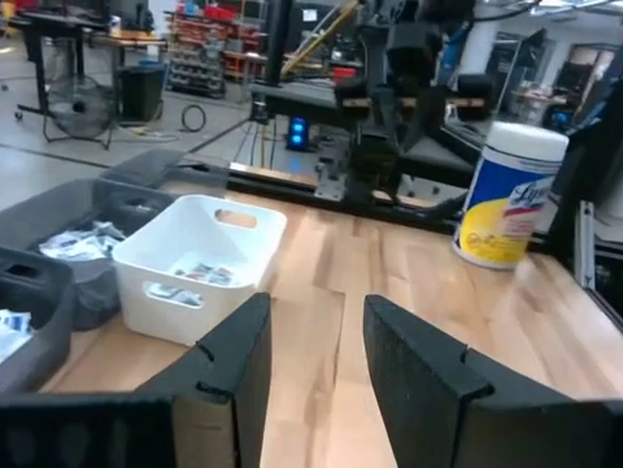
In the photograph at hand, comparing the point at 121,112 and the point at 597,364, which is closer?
the point at 597,364

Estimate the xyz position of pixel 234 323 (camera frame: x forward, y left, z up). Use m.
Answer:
(0.085, 0.016, -0.018)

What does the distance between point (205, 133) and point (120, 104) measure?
2.269ft

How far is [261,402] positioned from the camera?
0.088 m

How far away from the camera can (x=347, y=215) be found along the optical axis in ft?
2.494

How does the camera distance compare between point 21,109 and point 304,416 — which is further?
point 21,109

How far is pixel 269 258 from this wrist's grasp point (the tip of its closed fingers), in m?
0.350

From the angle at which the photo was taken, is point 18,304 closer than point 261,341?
No

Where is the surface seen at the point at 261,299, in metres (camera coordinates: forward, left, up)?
(0.101, 0.012, -0.016)

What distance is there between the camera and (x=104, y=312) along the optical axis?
0.403 metres

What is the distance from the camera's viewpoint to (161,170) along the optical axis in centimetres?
70.1

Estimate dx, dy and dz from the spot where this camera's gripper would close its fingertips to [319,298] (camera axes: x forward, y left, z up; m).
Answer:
(0.403, -0.007, -0.058)

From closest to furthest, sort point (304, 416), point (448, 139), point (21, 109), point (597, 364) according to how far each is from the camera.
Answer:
point (304, 416) < point (597, 364) < point (448, 139) < point (21, 109)

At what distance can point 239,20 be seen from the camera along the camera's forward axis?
4122 millimetres

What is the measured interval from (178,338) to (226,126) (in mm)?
3477

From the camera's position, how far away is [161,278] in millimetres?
360

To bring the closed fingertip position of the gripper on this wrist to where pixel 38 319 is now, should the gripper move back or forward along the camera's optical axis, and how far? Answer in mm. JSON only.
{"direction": "forward", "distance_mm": 251}

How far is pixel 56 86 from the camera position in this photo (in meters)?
2.927

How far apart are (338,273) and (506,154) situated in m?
0.292

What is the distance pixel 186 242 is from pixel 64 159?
2.657 m

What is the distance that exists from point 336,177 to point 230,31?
12.731 feet

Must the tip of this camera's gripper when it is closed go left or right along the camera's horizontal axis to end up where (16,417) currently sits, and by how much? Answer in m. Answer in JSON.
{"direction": "left", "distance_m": 0.028}

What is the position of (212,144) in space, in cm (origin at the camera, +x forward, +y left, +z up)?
(320.8, 77.0, 68.6)

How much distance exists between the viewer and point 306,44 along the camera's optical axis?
1141 mm

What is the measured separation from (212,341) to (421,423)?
0.130 feet

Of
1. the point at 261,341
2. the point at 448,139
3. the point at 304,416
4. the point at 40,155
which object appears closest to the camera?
the point at 261,341

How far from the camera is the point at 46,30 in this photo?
2.821m
